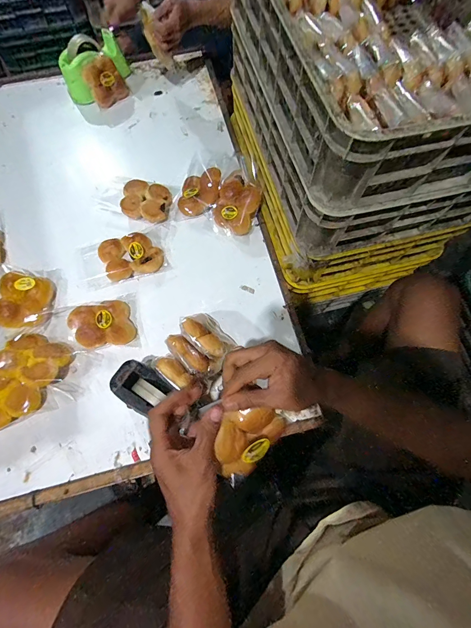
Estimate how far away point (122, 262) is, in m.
0.69
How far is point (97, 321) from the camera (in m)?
0.64
